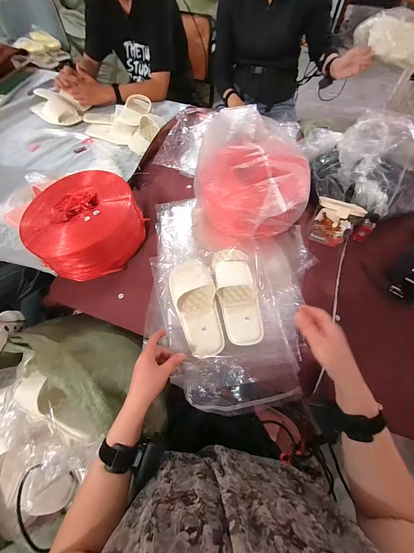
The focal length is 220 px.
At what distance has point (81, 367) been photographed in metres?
0.424

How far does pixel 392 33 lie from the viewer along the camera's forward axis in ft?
2.547

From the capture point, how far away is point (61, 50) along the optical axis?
1.708 m

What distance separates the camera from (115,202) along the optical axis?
0.556 m

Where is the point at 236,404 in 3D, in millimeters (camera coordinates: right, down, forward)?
(49, 217, 378)

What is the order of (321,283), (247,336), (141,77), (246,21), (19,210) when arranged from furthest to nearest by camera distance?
(141,77), (246,21), (19,210), (321,283), (247,336)

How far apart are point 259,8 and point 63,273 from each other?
1.187 meters

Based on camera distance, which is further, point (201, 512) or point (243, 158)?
point (243, 158)

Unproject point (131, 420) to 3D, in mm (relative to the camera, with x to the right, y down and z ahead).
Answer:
(-122, 232, 361)

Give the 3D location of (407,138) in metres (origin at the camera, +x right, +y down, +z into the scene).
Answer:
(0.504, -0.345, 0.561)

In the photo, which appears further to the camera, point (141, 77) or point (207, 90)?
point (207, 90)

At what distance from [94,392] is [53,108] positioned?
116.7 centimetres

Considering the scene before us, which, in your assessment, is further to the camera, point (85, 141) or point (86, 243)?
point (85, 141)

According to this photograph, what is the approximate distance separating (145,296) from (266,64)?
3.773ft

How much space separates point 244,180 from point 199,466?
0.562 meters

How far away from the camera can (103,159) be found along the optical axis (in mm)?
841

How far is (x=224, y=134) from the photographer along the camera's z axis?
56.1 centimetres

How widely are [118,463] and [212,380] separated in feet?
0.616

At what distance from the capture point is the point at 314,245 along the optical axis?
0.627m

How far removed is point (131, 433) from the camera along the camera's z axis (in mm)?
357

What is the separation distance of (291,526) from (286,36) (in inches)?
56.84

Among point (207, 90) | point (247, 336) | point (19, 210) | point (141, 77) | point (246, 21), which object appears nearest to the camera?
point (247, 336)

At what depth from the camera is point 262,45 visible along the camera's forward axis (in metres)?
0.936
